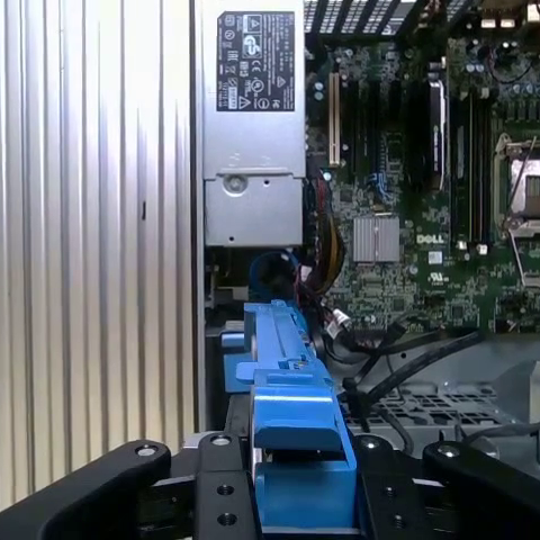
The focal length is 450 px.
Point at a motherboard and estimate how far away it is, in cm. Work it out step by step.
Pixel: (480, 235)
Endpoints: (455, 37), (455, 325)
Size in pixels = 325 - 37 = 288 px
Physical size ≈ 27.2 cm
Distance from the camera = focal length * physical size / size in pixels = 450 * 27.2 / 288 = 42.5 cm
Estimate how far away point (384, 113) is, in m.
0.419
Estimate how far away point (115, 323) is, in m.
0.452
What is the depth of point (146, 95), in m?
0.449
